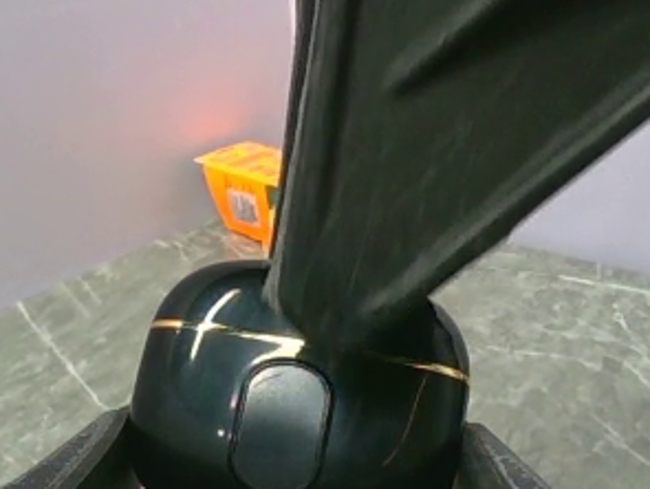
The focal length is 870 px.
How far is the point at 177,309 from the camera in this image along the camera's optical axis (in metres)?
0.135

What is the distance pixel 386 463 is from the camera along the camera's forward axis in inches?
4.94

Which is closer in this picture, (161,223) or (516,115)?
(516,115)

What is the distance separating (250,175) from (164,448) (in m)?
0.718

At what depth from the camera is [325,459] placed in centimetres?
12.5

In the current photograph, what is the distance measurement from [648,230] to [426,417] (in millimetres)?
678

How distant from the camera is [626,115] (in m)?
0.108

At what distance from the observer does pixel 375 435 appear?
0.413ft

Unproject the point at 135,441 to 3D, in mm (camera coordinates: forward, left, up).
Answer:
(134, 30, -31)

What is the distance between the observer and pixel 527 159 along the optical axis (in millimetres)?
111

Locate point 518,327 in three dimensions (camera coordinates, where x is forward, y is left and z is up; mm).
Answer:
(656, -148, -64)

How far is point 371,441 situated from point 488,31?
0.059 meters

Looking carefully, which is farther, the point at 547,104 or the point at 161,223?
the point at 161,223

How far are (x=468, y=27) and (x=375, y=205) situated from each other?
0.081 feet

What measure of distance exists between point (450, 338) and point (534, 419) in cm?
43.6

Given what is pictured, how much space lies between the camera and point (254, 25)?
36.70 inches

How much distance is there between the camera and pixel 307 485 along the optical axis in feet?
0.408

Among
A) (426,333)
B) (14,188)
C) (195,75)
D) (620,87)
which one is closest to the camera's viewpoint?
(620,87)

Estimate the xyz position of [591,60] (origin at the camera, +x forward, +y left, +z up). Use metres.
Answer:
(0.110, -0.033, 0.023)

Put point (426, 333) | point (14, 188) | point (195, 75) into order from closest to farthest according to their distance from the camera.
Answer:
1. point (426, 333)
2. point (14, 188)
3. point (195, 75)

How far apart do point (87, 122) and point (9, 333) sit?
8.33 inches

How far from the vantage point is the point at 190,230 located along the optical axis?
0.916 meters
